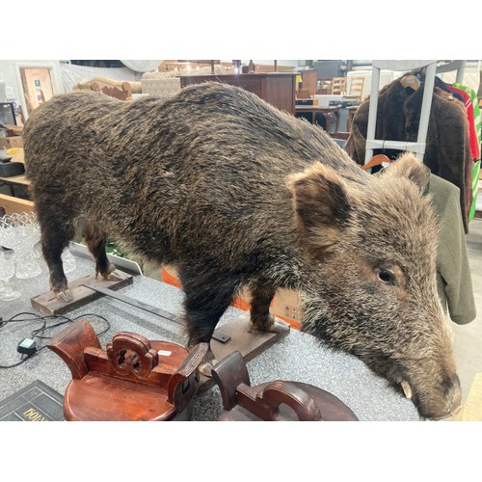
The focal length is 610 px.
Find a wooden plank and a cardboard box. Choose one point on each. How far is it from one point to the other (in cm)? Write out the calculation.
Wooden plank: at (78, 294), depth ≈ 202.3 cm
Cardboard box: at (243, 301), depth ≈ 208.2 cm
Gap across the image ≈ 55.2 cm
Depth gap = 208.2 - 202.3 = 5.9 cm
Total distance = √(gap across the image² + depth gap²) = √(55.2² + 5.9²) = 55.5 cm
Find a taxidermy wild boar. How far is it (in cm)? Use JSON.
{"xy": [252, 222], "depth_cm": 134.1}
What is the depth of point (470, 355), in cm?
186.9
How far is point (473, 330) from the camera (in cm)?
201.5
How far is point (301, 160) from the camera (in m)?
1.332
